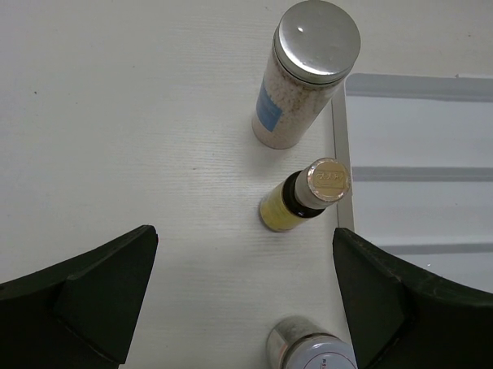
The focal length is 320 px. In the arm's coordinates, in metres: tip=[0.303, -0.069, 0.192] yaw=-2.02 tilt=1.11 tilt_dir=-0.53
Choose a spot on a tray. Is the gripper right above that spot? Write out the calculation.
Tray: at (431, 162)
Spot straight below the gripper: (222, 252)
Offset right in the image ≈ 0.234 m
Offset up in the image ≈ 0.102 m
Image right, in the arm's axes = (cos(yaw), sin(yaw)) = (cos(-2.02), sin(-2.02)) = (-0.434, -0.901)
Image up, in the arm's axes = (-sin(yaw), cos(yaw)) = (0.901, -0.434)
Move = offset right × image right + offset up × image up = 0.234 × (-0.434, -0.901) + 0.102 × (0.901, -0.434) = (-0.010, -0.255) m
New position = tip + move = (0.303, -0.069) + (-0.010, -0.255) = (0.293, -0.324) m
Length of the move = √((-0.010)² + (-0.255)²) = 0.255 m
Lined up (within 0.02 m)? 0.255 ≥ 0.02, so no
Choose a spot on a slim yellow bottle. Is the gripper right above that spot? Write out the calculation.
Slim yellow bottle: at (309, 195)
Spot straight below the gripper: (222, 252)
Offset right in the image ≈ 0.043 m
Offset up in the image ≈ 0.028 m
Image right, in the arm's axes = (cos(yaw), sin(yaw)) = (cos(-2.02), sin(-2.02)) = (-0.434, -0.901)
Image up, in the arm's axes = (-sin(yaw), cos(yaw)) = (0.901, -0.434)
Move = offset right × image right + offset up × image up = 0.043 × (-0.434, -0.901) + 0.028 × (0.901, -0.434) = (0.007, -0.051) m
New position = tip + move = (0.303, -0.069) + (0.007, -0.051) = (0.310, -0.120) m
Length of the move = √(0.007² + (-0.051)²) = 0.051 m
Lined up (within 0.02 m)? 0.051 ≥ 0.02, so no
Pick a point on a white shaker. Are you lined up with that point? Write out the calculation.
White shaker: at (305, 73)
Spot straight below the gripper: (222, 252)
Offset right in the image ≈ 0.043 m
Offset up in the image ≈ 0.109 m
Image right, in the arm's axes = (cos(yaw), sin(yaw)) = (cos(-2.02), sin(-2.02)) = (-0.434, -0.901)
Image up, in the arm's axes = (-sin(yaw), cos(yaw)) = (0.901, -0.434)
Move = offset right × image right + offset up × image up = 0.043 × (-0.434, -0.901) + 0.109 × (0.901, -0.434) = (0.080, -0.086) m
New position = tip + move = (0.303, -0.069) + (0.080, -0.086) = (0.383, -0.155) m
Length of the move = √(0.080² + (-0.086)²) = 0.117 m
Lined up (within 0.02 m)? 0.117 ≥ 0.02, so no
